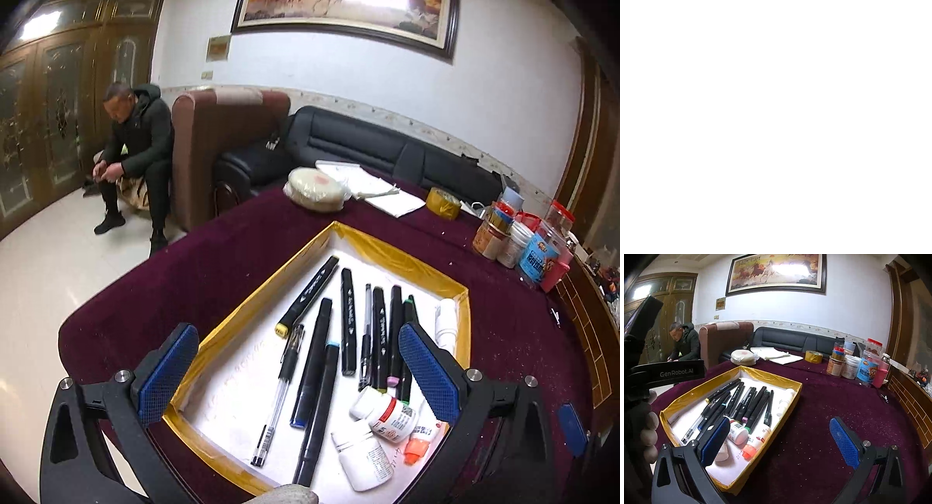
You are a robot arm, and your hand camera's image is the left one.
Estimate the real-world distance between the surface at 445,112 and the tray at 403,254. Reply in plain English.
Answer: About 162.2 cm, straight-line.
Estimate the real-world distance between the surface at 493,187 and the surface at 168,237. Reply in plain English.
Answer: About 218.2 cm, straight-line.
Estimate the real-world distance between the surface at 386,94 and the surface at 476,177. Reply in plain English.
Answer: About 85.9 cm, straight-line.
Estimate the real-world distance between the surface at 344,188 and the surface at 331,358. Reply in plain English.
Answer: About 34.1 cm, straight-line.
